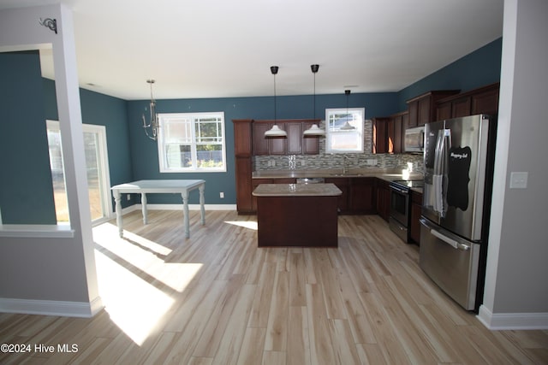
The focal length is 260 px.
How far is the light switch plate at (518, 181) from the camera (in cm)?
194.4
